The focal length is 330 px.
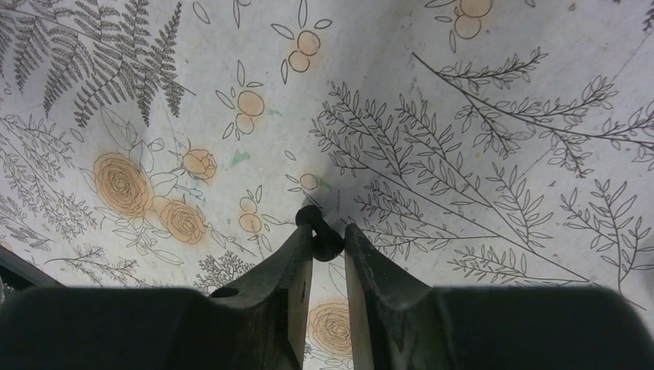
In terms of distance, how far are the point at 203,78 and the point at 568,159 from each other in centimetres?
15.2

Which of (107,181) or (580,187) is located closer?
(580,187)

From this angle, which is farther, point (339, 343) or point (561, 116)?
point (339, 343)

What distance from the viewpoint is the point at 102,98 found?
16.8 centimetres

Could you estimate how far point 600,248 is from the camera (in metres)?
0.13

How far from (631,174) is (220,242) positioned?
18.4cm

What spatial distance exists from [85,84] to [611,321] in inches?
8.40

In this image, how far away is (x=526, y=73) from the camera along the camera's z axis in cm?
11.5

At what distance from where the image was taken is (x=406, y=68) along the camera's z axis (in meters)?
0.12

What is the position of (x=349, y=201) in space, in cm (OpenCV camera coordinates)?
(0.9, 0.6, 15.2)

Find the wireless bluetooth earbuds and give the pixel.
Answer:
(318, 230)

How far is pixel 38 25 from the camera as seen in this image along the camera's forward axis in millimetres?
162

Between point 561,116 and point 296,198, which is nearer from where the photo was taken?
point 561,116

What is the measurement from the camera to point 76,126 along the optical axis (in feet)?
0.59

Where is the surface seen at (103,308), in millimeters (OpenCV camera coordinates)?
(-22, 12, 33)

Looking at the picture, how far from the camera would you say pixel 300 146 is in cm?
14.8

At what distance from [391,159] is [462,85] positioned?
0.04 metres

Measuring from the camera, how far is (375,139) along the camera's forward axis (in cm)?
13.8
